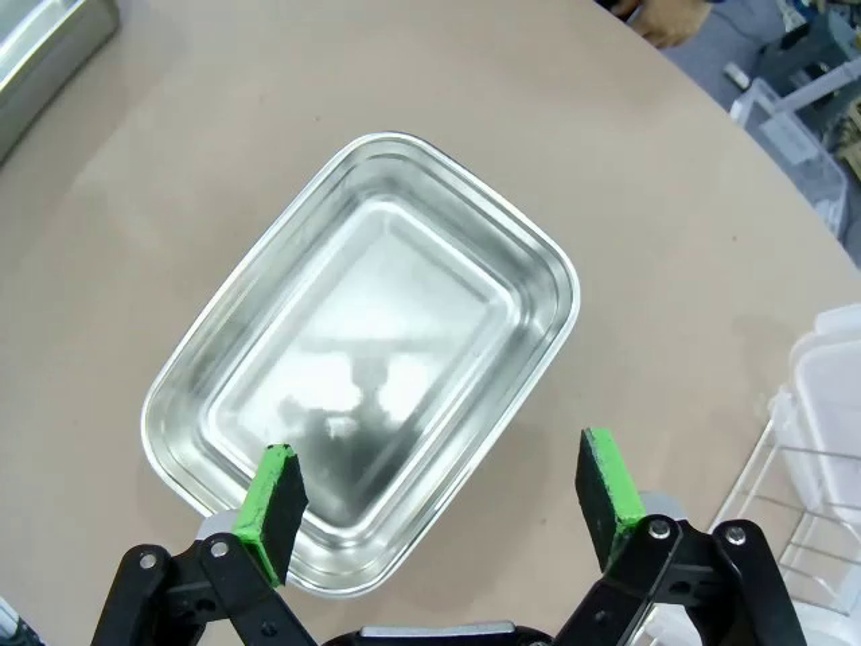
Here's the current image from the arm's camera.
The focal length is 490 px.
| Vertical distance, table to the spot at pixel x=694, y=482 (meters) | 0.000 |
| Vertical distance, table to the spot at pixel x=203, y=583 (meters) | 0.158 |
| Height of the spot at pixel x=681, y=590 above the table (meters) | 0.169 |
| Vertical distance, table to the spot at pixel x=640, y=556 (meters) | 0.172 |
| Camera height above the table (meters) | 0.251 |
